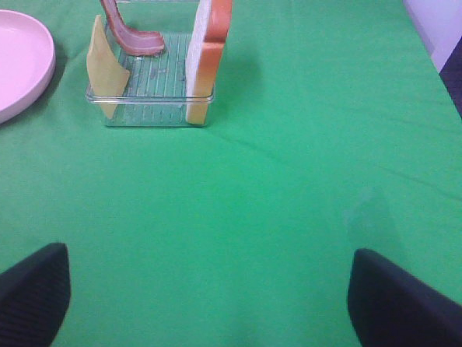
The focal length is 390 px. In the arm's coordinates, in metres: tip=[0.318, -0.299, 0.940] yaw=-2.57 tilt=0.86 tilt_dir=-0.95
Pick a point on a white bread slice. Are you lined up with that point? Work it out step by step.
White bread slice: at (214, 15)
Where the gripper would land if lowered vertically: (222, 341)
Offset right in the image ≈ -0.001 m
Offset up in the image ≈ 0.253 m
Image right, in the arm's axes = (cos(yaw), sin(yaw)) = (cos(-2.57), sin(-2.57)) = (-0.841, -0.541)
Image up, in the arm's axes = (-sin(yaw), cos(yaw)) = (0.541, -0.841)
Move = offset right × image right + offset up × image up = -0.001 × (-0.841, -0.541) + 0.253 × (0.541, -0.841) = (0.138, -0.212) m
Goal = tip + move = (0.318, -0.299) + (0.138, -0.212) = (0.456, -0.511) m
Length of the move = √(0.138² + (-0.212)²) = 0.253 m
Lined up (within 0.02 m)? 0.253 ≥ 0.02, so no
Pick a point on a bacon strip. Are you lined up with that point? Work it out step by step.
Bacon strip: at (138, 43)
Where the gripper would land if lowered vertically: (222, 341)
Offset right in the image ≈ -0.104 m
Offset up in the image ≈ 0.358 m
Image right, in the arm's axes = (cos(yaw), sin(yaw)) = (cos(-2.57), sin(-2.57)) = (-0.841, -0.541)
Image up, in the arm's axes = (-sin(yaw), cos(yaw)) = (0.541, -0.841)
Move = offset right × image right + offset up × image up = -0.104 × (-0.841, -0.541) + 0.358 × (0.541, -0.841) = (0.281, -0.245) m
Goal = tip + move = (0.318, -0.299) + (0.281, -0.245) = (0.599, -0.544) m
Length of the move = √(0.281² + (-0.245)²) = 0.373 m
Lined up (within 0.02 m)? 0.373 ≥ 0.02, so no
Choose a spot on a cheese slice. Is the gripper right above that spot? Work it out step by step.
Cheese slice: at (108, 78)
Where the gripper would land if lowered vertically: (222, 341)
Offset right in the image ≈ -0.122 m
Offset up in the image ≈ 0.269 m
Image right, in the arm's axes = (cos(yaw), sin(yaw)) = (cos(-2.57), sin(-2.57)) = (-0.841, -0.541)
Image up, in the arm's axes = (-sin(yaw), cos(yaw)) = (0.541, -0.841)
Move = offset right × image right + offset up × image up = -0.122 × (-0.841, -0.541) + 0.269 × (0.541, -0.841) = (0.248, -0.160) m
Goal = tip + move = (0.318, -0.299) + (0.248, -0.160) = (0.566, -0.459) m
Length of the move = √(0.248² + (-0.160)²) = 0.295 m
Lined up (within 0.02 m)? 0.295 ≥ 0.02, so no
